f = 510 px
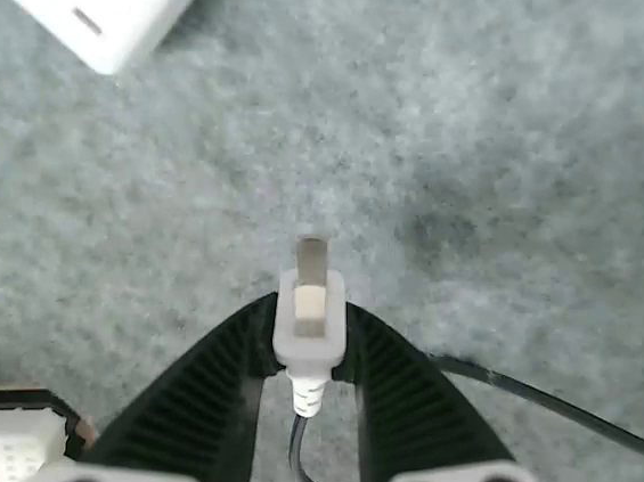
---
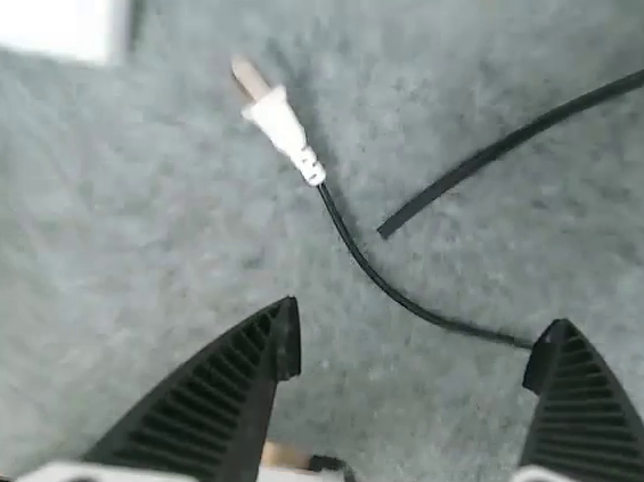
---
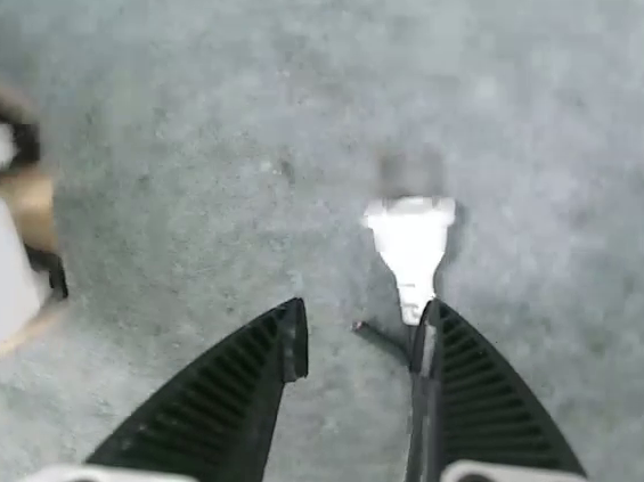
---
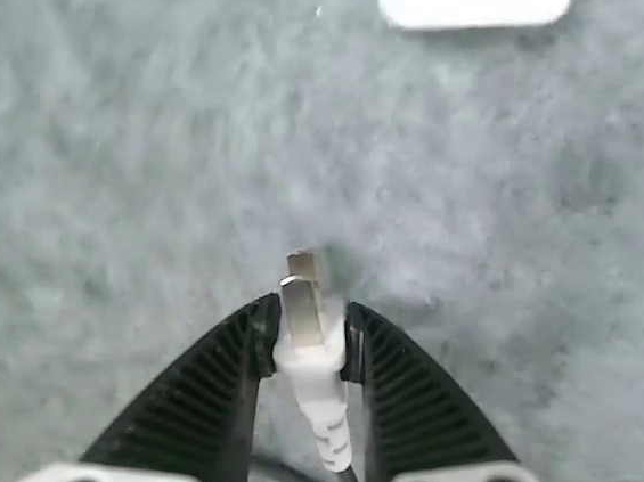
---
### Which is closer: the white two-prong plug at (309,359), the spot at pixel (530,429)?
The white two-prong plug at (309,359), it seems.

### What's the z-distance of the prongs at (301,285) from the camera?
11.2 cm or so.

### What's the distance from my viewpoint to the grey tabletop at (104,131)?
I'd say 11.6 cm.

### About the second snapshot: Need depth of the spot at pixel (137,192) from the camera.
Approximately 21.0 cm.

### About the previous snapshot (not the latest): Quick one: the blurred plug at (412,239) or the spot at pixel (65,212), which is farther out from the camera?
That's the spot at pixel (65,212).

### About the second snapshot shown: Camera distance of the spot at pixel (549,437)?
Close to 8.4 cm.

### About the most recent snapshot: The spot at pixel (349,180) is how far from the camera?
11.8 cm.

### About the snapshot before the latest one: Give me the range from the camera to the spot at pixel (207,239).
The depth is 17.3 cm.

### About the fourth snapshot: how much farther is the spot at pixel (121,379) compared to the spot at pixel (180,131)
Something like 3.1 cm.

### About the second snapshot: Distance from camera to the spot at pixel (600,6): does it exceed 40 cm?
no

